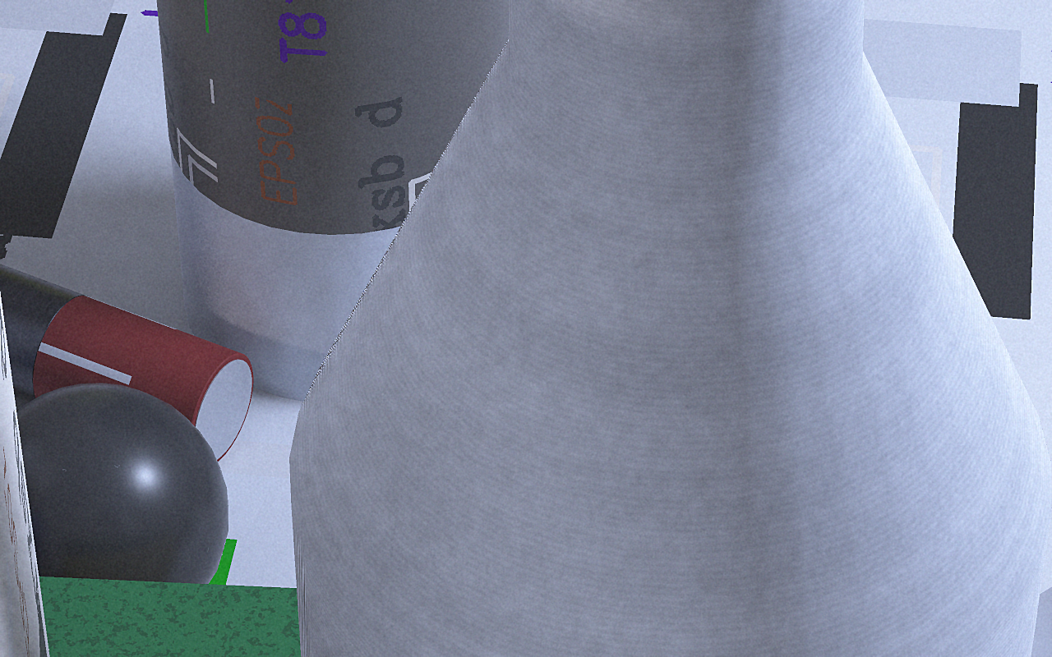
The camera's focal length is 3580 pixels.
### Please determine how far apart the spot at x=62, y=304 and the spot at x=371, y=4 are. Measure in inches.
Roughly 3.4 in.

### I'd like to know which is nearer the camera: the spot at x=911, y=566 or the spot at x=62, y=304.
The spot at x=911, y=566, it seems.

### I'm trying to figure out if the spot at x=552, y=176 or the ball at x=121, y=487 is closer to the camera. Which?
The spot at x=552, y=176 is nearer the lens.

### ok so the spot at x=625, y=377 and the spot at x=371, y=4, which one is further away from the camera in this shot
The spot at x=371, y=4 is more distant.

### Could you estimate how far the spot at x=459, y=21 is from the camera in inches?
23.0 in or so.

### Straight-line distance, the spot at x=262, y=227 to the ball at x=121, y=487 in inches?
That's roughly 2.5 in.

